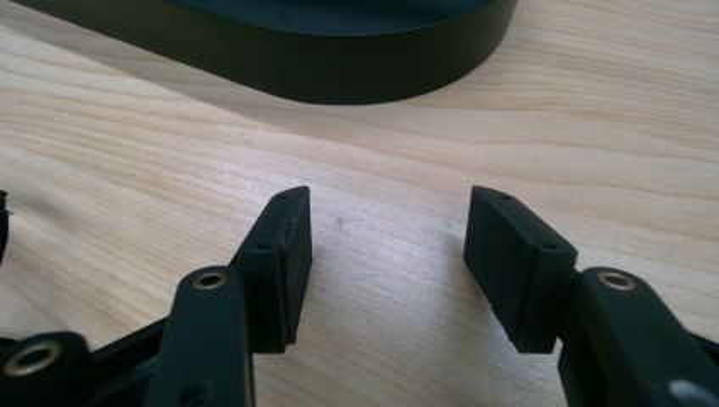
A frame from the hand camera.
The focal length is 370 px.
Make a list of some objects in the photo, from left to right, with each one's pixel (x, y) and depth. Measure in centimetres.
- black object: [309, 51]; 11.9 cm
- black object: [623, 346]; 5.4 cm

